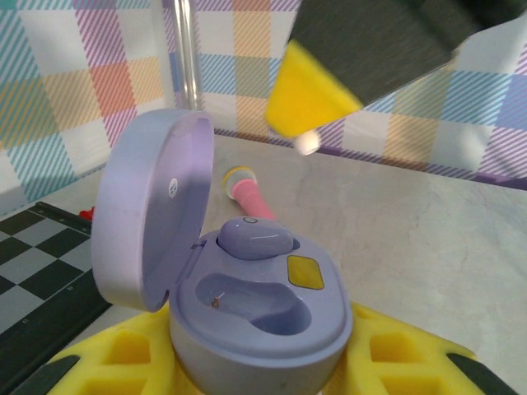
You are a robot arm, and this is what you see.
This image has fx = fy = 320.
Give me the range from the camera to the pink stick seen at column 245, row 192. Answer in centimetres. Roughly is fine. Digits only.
46

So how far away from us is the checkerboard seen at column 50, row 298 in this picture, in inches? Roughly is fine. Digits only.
11

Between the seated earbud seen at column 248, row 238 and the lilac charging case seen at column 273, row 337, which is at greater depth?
seated earbud

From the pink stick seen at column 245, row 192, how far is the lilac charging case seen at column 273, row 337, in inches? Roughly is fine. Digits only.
16

